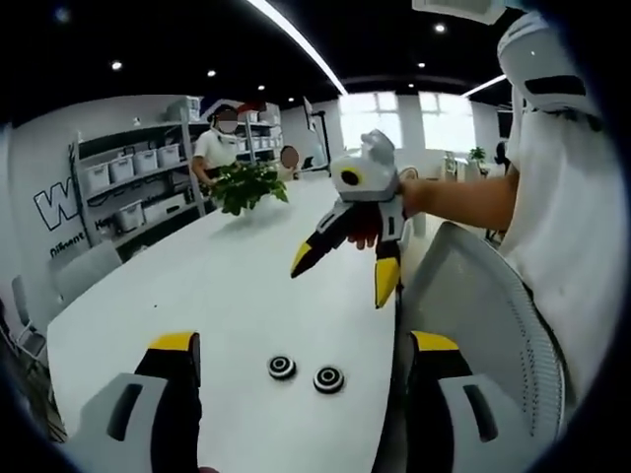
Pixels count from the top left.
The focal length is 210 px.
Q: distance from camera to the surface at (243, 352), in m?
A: Depth: 0.318 metres.
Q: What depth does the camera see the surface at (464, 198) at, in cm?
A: I'd estimate 25.5 centimetres.
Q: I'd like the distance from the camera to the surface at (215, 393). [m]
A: 0.235 metres, roughly.
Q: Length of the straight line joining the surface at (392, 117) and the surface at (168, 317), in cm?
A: About 610.2 centimetres, straight-line.
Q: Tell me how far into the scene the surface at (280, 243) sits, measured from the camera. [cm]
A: About 72.4 centimetres from the camera.
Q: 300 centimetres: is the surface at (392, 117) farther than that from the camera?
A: Yes
